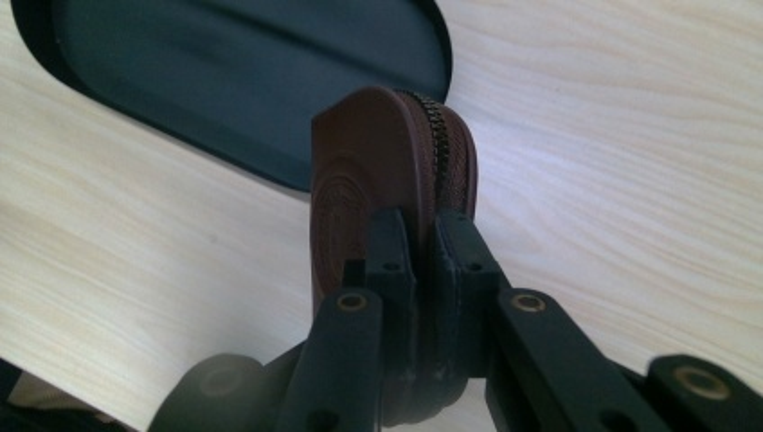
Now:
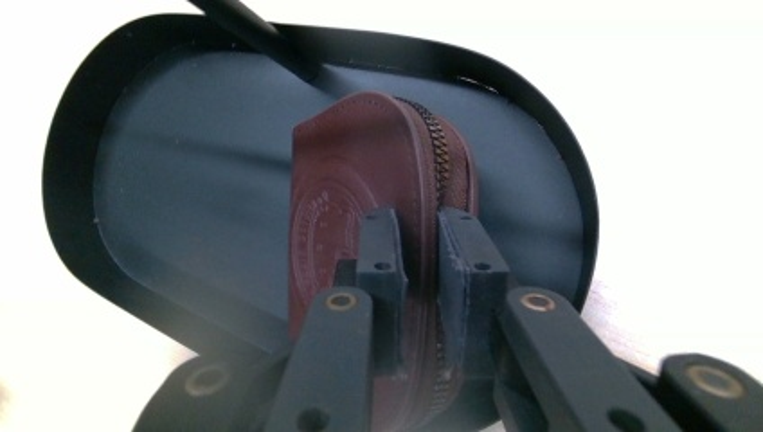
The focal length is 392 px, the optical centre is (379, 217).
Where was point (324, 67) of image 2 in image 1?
out of view
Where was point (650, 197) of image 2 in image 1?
[482, 79]
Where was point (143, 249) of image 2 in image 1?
[113, 70]
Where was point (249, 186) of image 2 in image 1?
[221, 32]
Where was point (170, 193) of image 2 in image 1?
[143, 26]
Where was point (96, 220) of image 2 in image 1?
[57, 41]
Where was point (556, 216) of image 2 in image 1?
[432, 83]
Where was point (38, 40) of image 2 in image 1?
out of view
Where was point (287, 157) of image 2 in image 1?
[256, 15]
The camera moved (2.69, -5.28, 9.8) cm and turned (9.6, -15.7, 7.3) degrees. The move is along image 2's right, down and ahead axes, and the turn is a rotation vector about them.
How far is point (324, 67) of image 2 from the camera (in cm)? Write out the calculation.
In image 1: out of view, so can't triangulate
Depth by eye ≈ 19.6 cm
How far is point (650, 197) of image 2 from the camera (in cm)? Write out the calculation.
In image 1: (482, 79)
Lens distortion: small
Without the rotation = (482, 79) rotated by (-9.6, 15.7, -7.3) degrees = (584, 119)
Disparity in y = 119 - 197 = -78 px
Pixels from centre = 119 - 217 = -98 px
Depth = (focal length × move down - pixels from centre × move ahead) / disparity = (392 × (-5.28) - (-98) × 9.8) / (-78) = (-2069.76 - (-960.4)) / (-78) = -1109.36 / (-78) = 14.2 cm
